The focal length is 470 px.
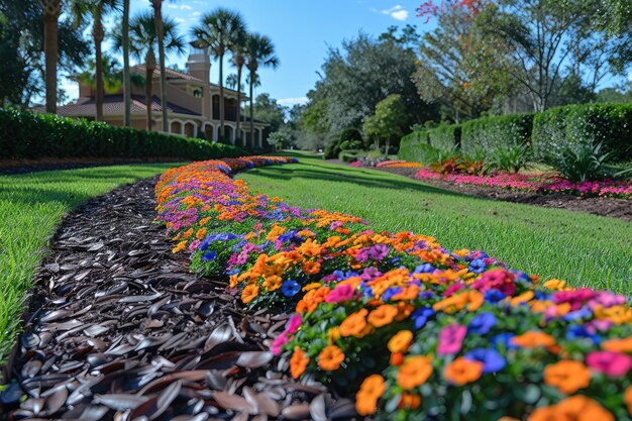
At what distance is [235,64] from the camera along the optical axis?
1511 inches

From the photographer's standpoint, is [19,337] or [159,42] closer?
[19,337]

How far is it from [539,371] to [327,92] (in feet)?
128

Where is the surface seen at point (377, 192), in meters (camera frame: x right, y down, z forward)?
(1.14, -0.34, 8.84)

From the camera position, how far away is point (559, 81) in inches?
1180

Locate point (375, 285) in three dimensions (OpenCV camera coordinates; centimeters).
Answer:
(22, 27, 173)

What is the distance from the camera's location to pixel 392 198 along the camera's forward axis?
7785 mm

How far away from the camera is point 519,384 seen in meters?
1.09

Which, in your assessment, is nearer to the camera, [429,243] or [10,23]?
[429,243]

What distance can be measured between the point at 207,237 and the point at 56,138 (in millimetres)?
11071

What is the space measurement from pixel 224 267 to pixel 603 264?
2796 mm

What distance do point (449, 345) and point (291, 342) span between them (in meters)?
0.75

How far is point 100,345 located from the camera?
2.17 metres

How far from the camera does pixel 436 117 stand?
3712cm

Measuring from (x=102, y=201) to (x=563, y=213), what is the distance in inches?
259

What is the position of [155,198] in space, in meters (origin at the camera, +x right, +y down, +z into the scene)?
(-2.24, -0.17, 6.60)

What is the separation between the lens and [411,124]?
3647cm

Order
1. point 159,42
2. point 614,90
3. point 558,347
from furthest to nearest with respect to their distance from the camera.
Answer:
point 614,90 > point 159,42 > point 558,347

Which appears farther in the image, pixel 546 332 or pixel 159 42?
pixel 159 42

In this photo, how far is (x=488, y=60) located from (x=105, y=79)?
74.1ft

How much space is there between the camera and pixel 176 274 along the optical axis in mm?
2996

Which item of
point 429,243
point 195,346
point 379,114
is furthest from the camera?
point 379,114

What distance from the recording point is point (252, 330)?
7.15 feet
